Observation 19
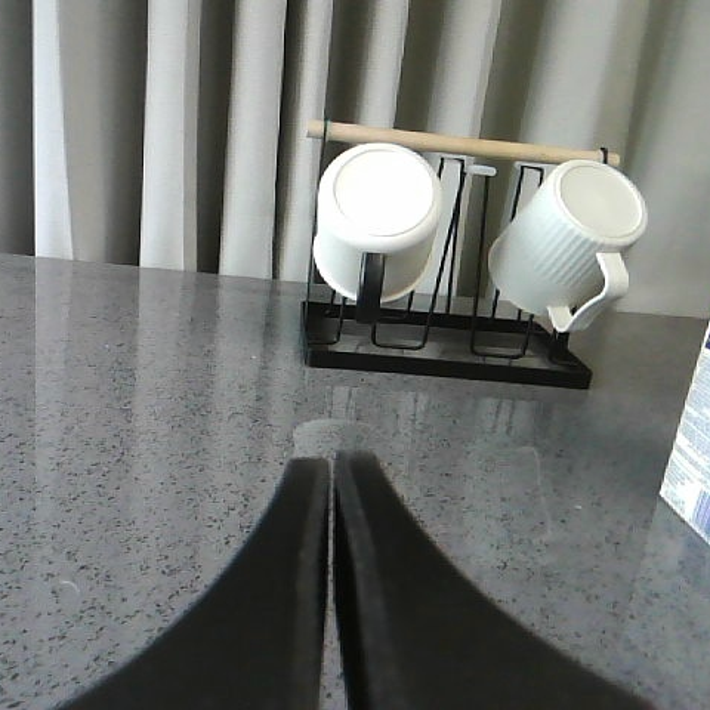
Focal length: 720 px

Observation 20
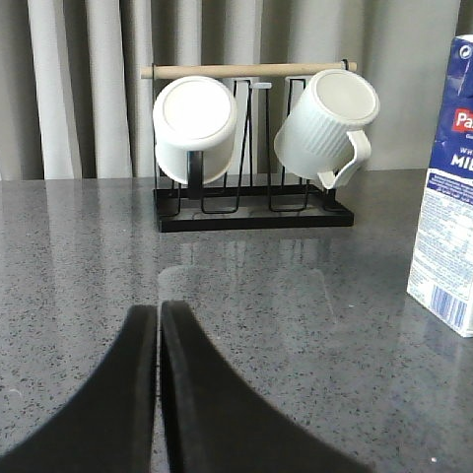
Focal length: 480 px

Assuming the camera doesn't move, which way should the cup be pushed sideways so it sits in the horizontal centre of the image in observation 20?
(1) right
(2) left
2
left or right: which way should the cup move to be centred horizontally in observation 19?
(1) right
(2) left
2
